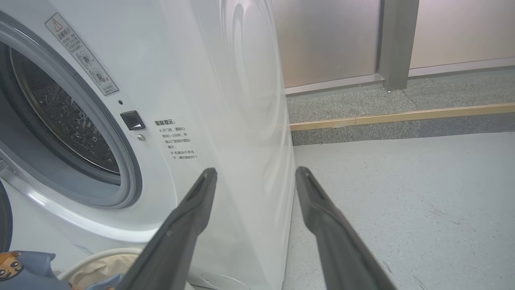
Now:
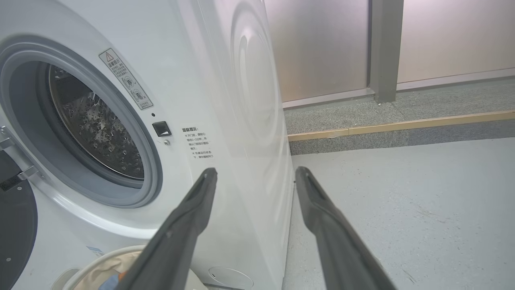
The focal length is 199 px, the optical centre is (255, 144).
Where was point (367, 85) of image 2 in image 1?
[376, 71]
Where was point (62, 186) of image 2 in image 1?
[37, 182]
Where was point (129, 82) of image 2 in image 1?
[86, 59]
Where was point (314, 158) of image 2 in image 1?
[317, 149]
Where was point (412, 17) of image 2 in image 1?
out of view
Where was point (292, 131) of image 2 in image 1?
[294, 119]
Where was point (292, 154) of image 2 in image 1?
[294, 144]
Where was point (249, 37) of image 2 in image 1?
[246, 7]
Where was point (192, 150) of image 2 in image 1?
[170, 148]
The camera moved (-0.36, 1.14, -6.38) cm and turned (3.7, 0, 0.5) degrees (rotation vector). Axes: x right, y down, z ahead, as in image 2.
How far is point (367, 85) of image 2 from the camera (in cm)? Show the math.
In image 1: (376, 71)
Lens distortion: small
Without the rotation = (376, 71) rotated by (-3.7, 0, -0.5) degrees = (373, 84)
Parallax in x = 373 − 367 = 6 px, too small to triangulate
Depth by eye ≈ 112.6 cm
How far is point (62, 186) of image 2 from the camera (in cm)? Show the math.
In image 1: (37, 182)
Lens distortion: too large to triangulate
Depth by eye ≈ 46.8 cm
